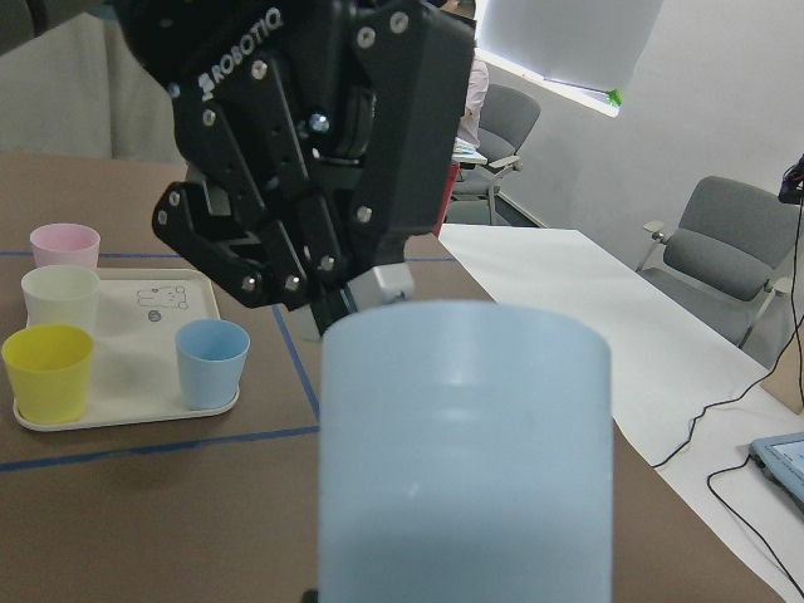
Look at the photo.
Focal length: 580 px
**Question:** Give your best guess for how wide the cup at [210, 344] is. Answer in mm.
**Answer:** 67 mm.

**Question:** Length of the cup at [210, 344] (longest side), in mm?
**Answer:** 98 mm.

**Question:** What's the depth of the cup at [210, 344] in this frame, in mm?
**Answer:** 659 mm.

